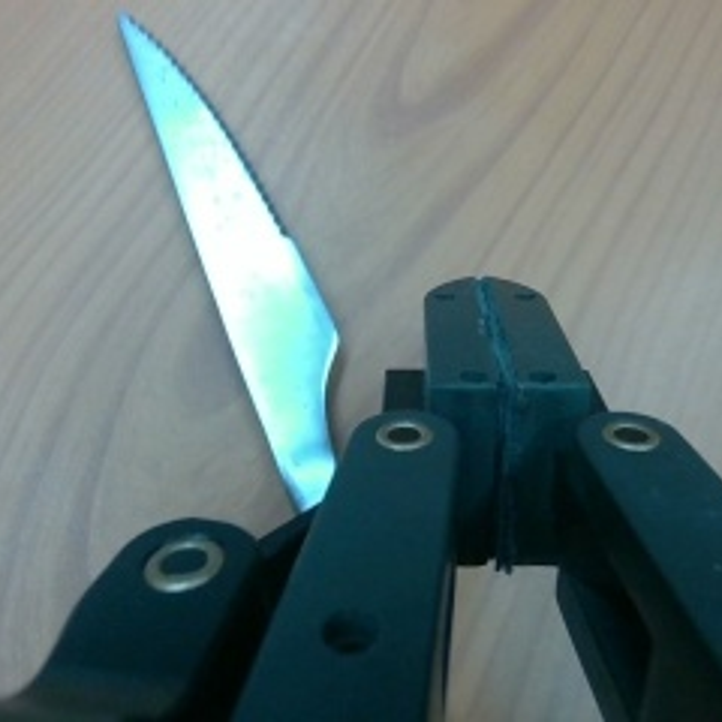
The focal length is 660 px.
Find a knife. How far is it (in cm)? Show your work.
Pixel: (281, 326)
Edge pixels: (202, 266), (287, 235)
Size in pixels = sqrt((287 - 202)^2 + (266 - 235)^2) = 90 px
Real size: about 2.0 cm
Depth = focal length * real size / size in pixels = 660 * 2.0 / 90 = 14.7 cm
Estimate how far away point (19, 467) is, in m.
0.130
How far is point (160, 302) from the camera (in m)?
0.142
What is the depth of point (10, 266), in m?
0.141
